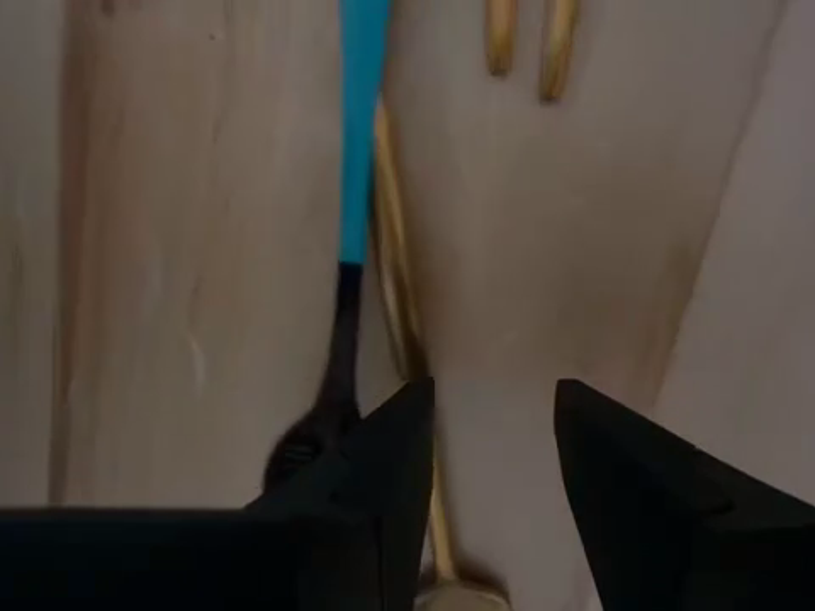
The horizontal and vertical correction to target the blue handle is 26 mm to the left and 65 mm up.
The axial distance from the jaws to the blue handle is 17 mm.
